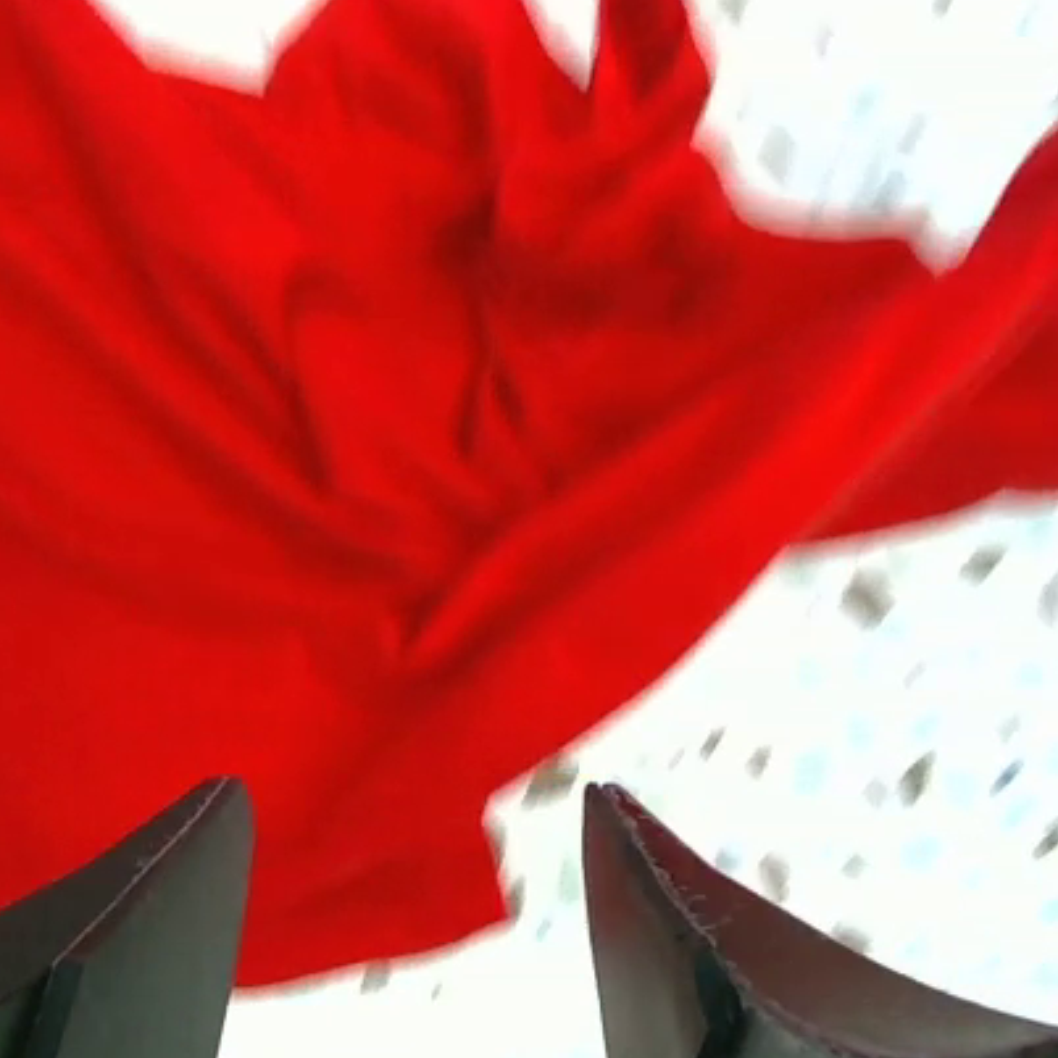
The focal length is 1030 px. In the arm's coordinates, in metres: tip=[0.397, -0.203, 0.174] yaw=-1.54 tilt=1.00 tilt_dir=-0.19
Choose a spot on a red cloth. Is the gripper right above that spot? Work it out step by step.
Red cloth: pixel (111, 430)
Where the gripper would land: (252, 780)
Gap right in the picture ≈ -0.044 m
Gap up in the picture ≈ 0.099 m
Picture right, in the arm's axes = (cos(yaw), sin(yaw)) = (cos(-1.54), sin(-1.54)) = (0.031, -1.000)
Picture up, in the arm's axes = (-sin(yaw), cos(yaw)) = (1.000, 0.031)
Move = gap right × picture right + gap up × picture up = -0.044 × (0.031, -1.000) + 0.099 × (1.000, 0.031) = (0.098, 0.047) m
Goal = tip + move = (0.397, -0.203) + (0.098, 0.047) = (0.495, -0.156) m
Distance to move = √(0.098² + 0.047²) = 0.109 m
Lined up (within 0.02 m)? 0.109 ≥ 0.02, so no
